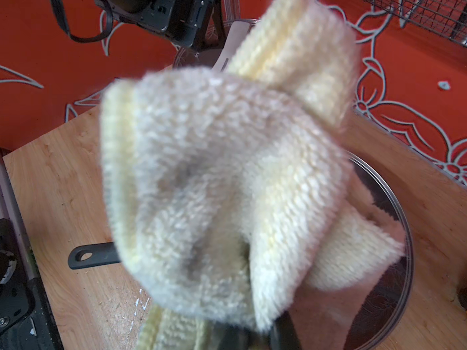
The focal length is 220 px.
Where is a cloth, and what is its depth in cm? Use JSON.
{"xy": [202, 239], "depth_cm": 6.4}
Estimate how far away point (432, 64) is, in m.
0.409
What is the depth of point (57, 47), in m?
0.513
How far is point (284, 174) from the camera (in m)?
0.061
